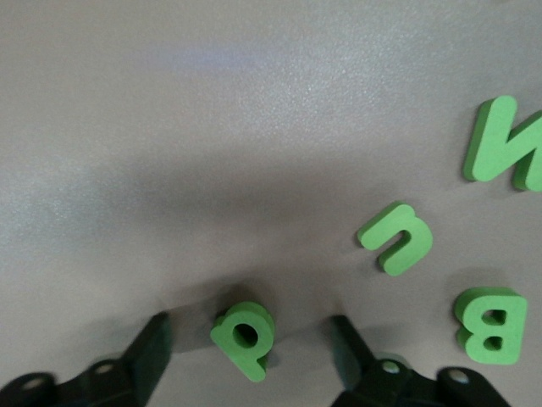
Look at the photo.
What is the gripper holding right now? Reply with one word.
Nothing

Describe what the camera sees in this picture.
Several green letter-shaped pieces lie scattered on a plain grey surface. Two black gripper fingers reach in from the bottom edge, with one of the green pieces between them. Soft shadows fall across the surface.

The point at (293, 309): more than 230mm from the lens or not? True or false?
false

Range to the point at (139, 143)? (Unit: mm)
around 133mm

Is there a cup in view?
No, there isn't.

Between the point at (467, 384) and the green letter near (246, 337), what's closest to the camera?
the point at (467, 384)

